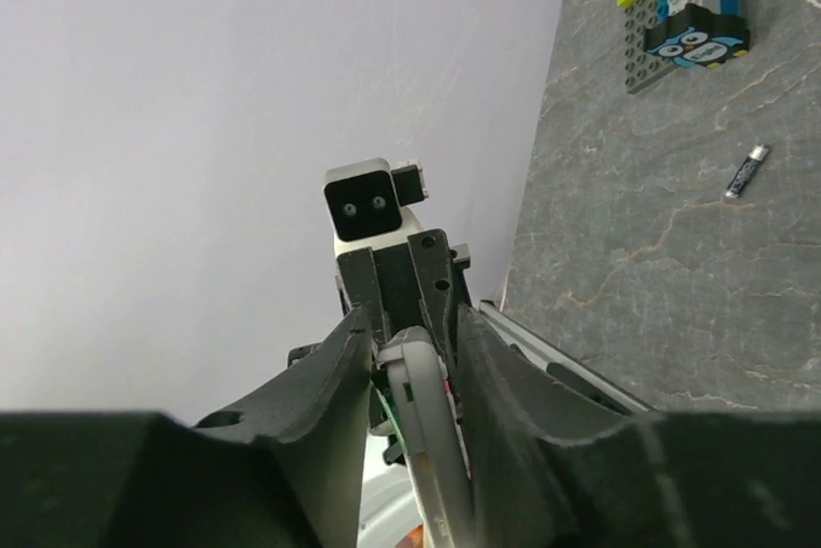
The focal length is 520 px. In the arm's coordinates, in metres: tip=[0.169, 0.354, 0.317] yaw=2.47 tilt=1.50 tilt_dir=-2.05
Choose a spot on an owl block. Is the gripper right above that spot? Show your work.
Owl block: pixel (683, 15)
Going straight down, the gripper lands: right of the image
Error right in the image: about -0.044 m
Error up in the image: about 0.284 m
Image right, in the arm's axes = (cos(yaw), sin(yaw)) = (cos(2.47), sin(2.47)) = (-0.783, 0.622)
Image up, in the arm's axes = (-sin(yaw), cos(yaw)) = (-0.622, -0.783)
Move = error right * image right + error up * image up = -0.044 * (-0.783, 0.622) + 0.284 * (-0.622, -0.783) = (-0.142, -0.250) m
Goal = tip + move = (0.169, 0.354) + (-0.142, -0.250) = (0.027, 0.104) m
Length of the move = sqrt((-0.142)^2 + (-0.250)^2) = 0.288 m
Lined up (within 0.02 m)? 0.288 >= 0.02, so no
